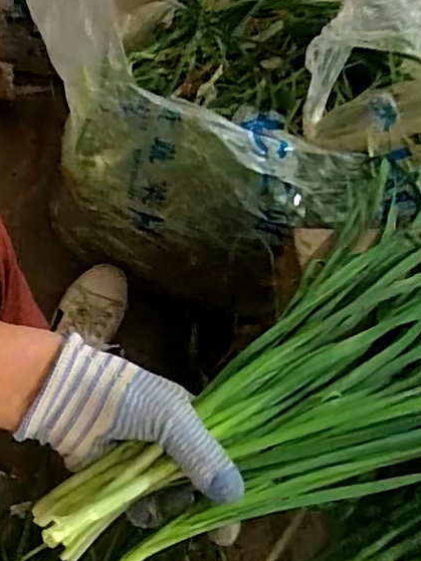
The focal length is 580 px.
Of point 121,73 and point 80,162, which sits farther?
point 80,162

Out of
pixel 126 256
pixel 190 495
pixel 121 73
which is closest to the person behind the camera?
pixel 190 495

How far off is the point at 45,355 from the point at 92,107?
382mm

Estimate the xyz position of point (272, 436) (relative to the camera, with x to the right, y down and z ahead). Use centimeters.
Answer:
(3.4, 9.2, 34.7)

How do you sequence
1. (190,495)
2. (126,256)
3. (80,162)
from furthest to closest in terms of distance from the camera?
(126,256) → (80,162) → (190,495)

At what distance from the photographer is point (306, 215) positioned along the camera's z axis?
2.106 feet

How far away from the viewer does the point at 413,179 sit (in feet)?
2.110

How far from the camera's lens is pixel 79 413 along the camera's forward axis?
316mm

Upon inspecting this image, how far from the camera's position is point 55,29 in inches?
25.69

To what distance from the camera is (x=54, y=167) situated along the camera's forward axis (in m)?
1.007

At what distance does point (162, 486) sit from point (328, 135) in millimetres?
509

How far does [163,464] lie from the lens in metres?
0.323

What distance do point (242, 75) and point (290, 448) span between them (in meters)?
0.659

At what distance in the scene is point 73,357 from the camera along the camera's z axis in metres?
0.317

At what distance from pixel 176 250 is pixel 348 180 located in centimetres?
21.6

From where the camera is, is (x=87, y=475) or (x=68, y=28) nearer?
(x=87, y=475)

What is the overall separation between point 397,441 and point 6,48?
3.139 ft

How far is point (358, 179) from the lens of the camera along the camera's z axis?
66.9 cm

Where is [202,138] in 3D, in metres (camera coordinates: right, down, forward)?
(-0.012, -0.145, 0.616)

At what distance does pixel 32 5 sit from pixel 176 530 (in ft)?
1.855

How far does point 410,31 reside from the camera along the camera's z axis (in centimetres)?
74.7

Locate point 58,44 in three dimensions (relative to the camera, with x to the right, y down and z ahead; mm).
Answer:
(-179, -274, 670)
